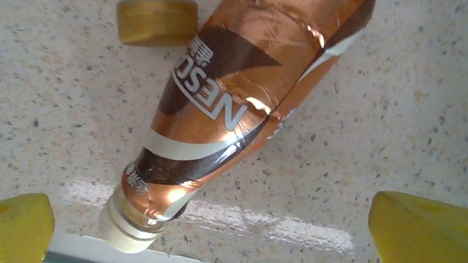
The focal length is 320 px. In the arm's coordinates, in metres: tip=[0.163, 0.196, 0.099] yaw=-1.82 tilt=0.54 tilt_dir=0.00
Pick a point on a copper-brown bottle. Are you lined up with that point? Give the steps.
Copper-brown bottle: pixel (245, 79)
Going straight down, the gripper lands at: (226, 177)
Offset right in the picture ≈ 0.010 m
Offset up in the picture ≈ 0.040 m
Picture right, in the arm's axes = (cos(yaw), sin(yaw)) = (cos(-1.82), sin(-1.82)) = (-0.247, -0.969)
Picture up, in the arm's axes = (-sin(yaw), cos(yaw)) = (0.969, -0.247)
Move = offset right · picture right + offset up · picture up = 0.010 · (-0.247, -0.969) + 0.040 · (0.969, -0.247) = (0.036, -0.020) m
New position = tip + move = (0.163, 0.196) + (0.036, -0.020) = (0.199, 0.176) m
Distance to move = √(0.036² + (-0.020)²) = 0.041 m
Lined up (within 0.02 m)? 0.041 ≥ 0.02, so no
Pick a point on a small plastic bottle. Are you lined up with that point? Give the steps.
Small plastic bottle: pixel (221, 113)
Going straight down, the gripper lands at: (226, 177)
Offset right in the picture ≈ 0.000 m
Offset up in the picture ≈ 0.028 m
Picture right, in the arm's axes = (cos(yaw), sin(yaw)) = (cos(-1.82), sin(-1.82)) = (-0.247, -0.969)
Picture up, in the arm's axes = (-sin(yaw), cos(yaw)) = (0.969, -0.247)
Move = offset right · picture right + offset up · picture up = 0.000 · (-0.247, -0.969) + 0.028 · (0.969, -0.247) = (0.027, -0.007) m
New position = tip + move = (0.163, 0.196) + (0.027, -0.007) = (0.190, 0.189) m
Distance to move = √(0.027² + (-0.007)²) = 0.028 m
Lined up (within 0.02 m)? 0.028 ≥ 0.02, so no
